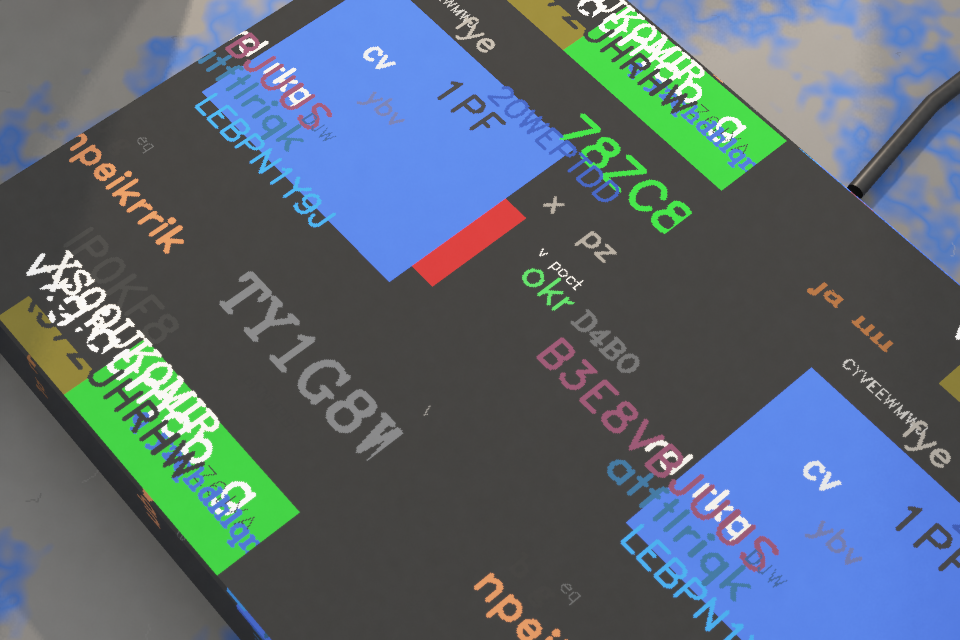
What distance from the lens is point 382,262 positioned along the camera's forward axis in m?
0.375

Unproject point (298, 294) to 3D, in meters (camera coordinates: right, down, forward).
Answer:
(-0.039, -0.006, 0.371)

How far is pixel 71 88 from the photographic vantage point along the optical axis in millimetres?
431

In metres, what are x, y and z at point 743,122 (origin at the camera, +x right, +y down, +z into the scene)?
(0.061, -0.046, 0.397)

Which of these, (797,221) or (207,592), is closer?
(207,592)

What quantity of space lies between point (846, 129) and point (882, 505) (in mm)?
119

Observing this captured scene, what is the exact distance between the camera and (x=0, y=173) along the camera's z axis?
418 mm

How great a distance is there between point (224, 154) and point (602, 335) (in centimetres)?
9.7

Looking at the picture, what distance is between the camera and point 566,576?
1.114 ft

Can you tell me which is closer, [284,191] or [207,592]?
[207,592]

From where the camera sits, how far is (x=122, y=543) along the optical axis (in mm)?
370

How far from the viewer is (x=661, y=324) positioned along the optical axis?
36.9cm

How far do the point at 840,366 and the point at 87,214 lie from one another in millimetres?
169

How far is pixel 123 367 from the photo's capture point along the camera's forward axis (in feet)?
1.183

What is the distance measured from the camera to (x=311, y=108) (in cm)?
39.6

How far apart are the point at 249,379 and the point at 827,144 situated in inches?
6.40

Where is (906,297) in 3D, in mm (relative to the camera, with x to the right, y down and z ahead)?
(94, -5, 374)

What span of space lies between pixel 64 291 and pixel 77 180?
29 millimetres

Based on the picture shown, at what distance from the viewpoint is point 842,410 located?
0.360 m

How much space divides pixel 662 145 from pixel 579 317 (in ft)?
0.166
